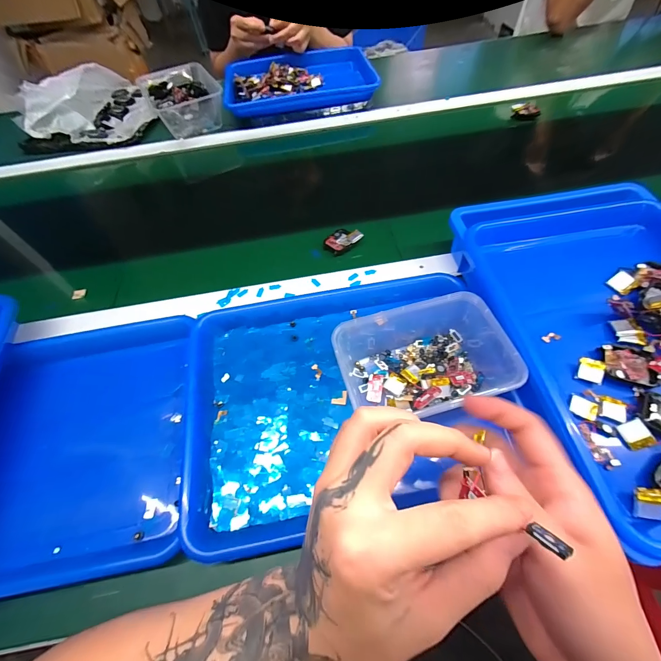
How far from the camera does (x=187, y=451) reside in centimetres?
29.8

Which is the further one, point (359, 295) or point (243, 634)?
point (359, 295)

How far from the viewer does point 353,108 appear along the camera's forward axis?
0.658 meters

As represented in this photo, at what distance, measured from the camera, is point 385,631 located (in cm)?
12.8

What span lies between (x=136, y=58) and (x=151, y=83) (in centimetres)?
117.4

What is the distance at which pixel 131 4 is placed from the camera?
1.379 m

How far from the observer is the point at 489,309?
322 mm

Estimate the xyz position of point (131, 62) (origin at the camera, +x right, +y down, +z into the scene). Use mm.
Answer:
(-921, -1241, 1464)

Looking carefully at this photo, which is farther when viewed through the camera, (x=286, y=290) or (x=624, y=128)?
(x=624, y=128)

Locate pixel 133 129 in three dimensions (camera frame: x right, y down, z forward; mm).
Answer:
(-405, -414, 650)

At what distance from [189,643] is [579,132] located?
4.981 ft

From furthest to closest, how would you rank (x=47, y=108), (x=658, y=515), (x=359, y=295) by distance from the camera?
(x=47, y=108), (x=359, y=295), (x=658, y=515)

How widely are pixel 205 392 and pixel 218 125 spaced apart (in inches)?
24.60

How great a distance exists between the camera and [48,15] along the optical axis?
1270 mm

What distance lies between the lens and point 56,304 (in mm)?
774

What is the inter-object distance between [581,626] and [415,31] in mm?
2417

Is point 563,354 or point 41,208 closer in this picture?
point 563,354

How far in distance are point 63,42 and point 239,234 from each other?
3.842 ft

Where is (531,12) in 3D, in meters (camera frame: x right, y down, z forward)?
(0.601, -0.949, 0.944)

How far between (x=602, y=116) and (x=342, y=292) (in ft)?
4.087

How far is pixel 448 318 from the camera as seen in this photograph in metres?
0.386

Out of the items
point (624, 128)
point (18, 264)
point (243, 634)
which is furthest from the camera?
point (624, 128)

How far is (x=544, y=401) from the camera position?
0.901 ft
